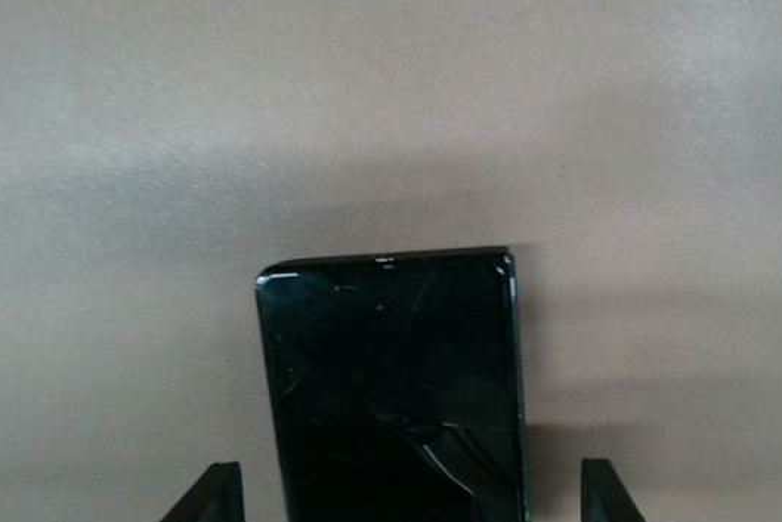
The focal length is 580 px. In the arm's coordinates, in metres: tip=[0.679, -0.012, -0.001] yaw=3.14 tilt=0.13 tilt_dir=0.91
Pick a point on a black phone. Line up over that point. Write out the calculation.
Black phone: at (395, 374)
Where the gripper would land: (415, 471)
Offset right in the image ≈ -0.003 m
Offset up in the image ≈ 0.033 m
Image right, in the arm's axes = (cos(yaw), sin(yaw)) = (cos(3.14), sin(3.14)) = (-1.000, 0.002)
Image up, in the arm's axes = (-sin(yaw), cos(yaw)) = (-0.002, -1.000)
Move = offset right × image right + offset up × image up = -0.003 × (-1.000, 0.002) + 0.033 × (-0.002, -1.000) = (0.003, -0.033) m
Goal = tip + move = (0.679, -0.012) + (0.003, -0.033) = (0.682, -0.045) m
Distance to move = √(0.003² + (-0.033)²) = 0.033 m
Lined up already (within 0.02 m)? 0.033 ≥ 0.02, so no
